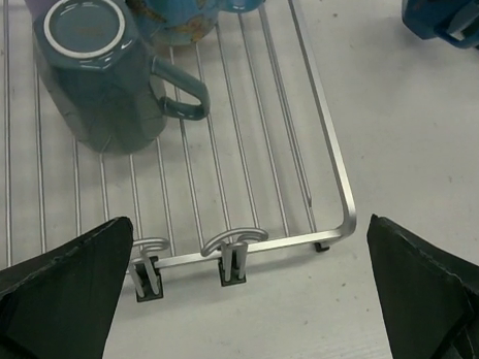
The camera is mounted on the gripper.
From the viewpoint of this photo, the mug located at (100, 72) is twenty-four centimetres away.
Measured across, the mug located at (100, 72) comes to twelve centimetres.
